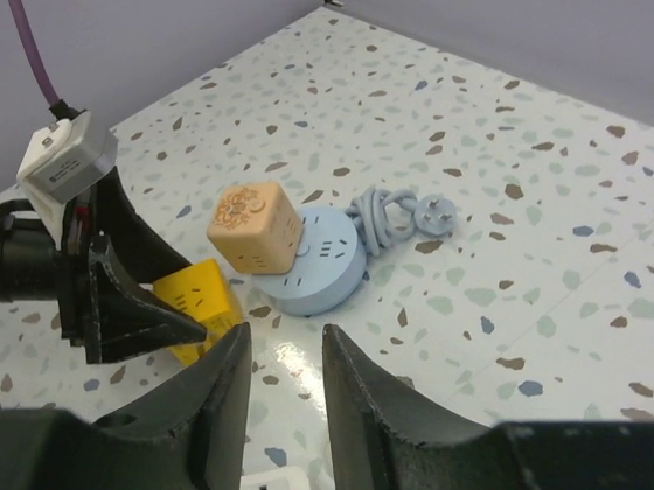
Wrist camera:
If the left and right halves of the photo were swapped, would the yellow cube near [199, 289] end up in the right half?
yes
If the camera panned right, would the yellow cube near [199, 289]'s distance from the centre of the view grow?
yes
